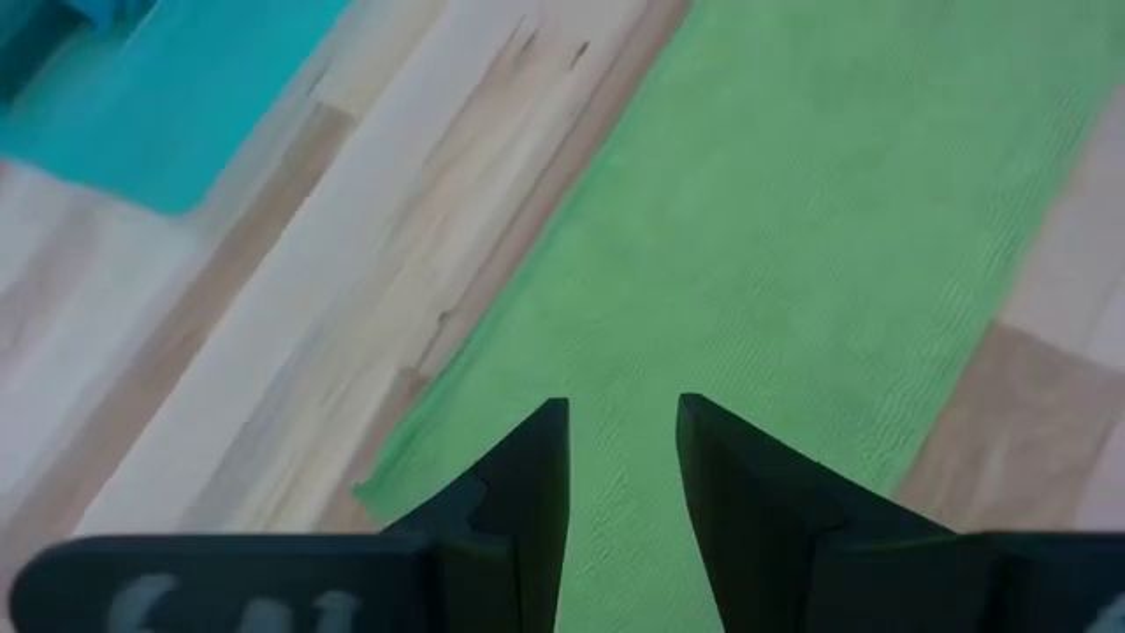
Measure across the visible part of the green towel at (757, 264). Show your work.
Physical size ≈ 15.5 cm
Edge pixels: (600, 154), (947, 397)
Apparent size = √((947 − 600)² + (397 − 154)²) = 424 px
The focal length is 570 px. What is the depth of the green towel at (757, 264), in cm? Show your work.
Distance from the camera = focal length × physical size / apparent size = 570 × 15.5 / 424 = 20.8 cm
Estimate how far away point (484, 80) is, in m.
0.27
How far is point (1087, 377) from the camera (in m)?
0.18
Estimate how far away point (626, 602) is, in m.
0.18
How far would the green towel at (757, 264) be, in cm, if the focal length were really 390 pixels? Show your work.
Distance from the camera = focal length × physical size / apparent size = 390 × 15.5 / 424 = 14.3 cm
